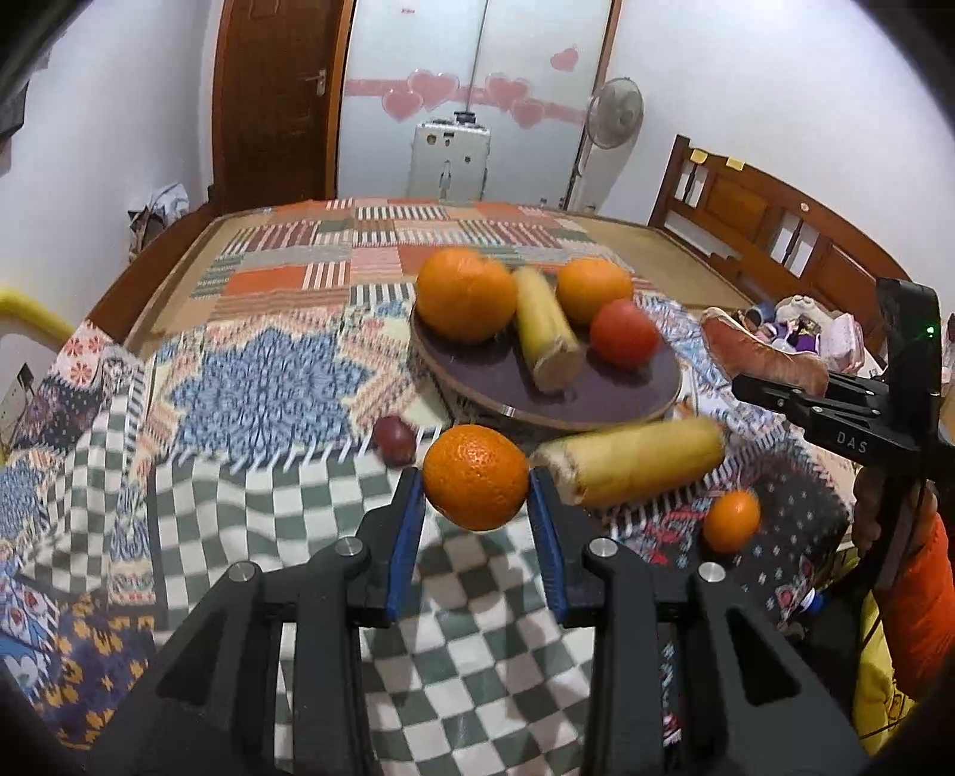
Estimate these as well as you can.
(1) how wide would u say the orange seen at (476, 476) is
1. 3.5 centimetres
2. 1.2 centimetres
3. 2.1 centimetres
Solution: 1. 3.5 centimetres
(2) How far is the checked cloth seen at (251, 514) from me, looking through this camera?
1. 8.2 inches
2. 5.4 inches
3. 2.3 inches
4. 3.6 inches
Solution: 2. 5.4 inches
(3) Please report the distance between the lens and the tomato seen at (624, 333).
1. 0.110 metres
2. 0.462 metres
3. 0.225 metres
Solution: 3. 0.225 metres
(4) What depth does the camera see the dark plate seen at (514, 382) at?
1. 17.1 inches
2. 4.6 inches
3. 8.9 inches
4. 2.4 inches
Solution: 3. 8.9 inches
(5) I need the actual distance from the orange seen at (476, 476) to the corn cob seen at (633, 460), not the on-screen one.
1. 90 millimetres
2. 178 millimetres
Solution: 1. 90 millimetres
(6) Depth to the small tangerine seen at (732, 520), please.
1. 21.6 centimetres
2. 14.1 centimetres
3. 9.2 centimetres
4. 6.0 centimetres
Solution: 2. 14.1 centimetres
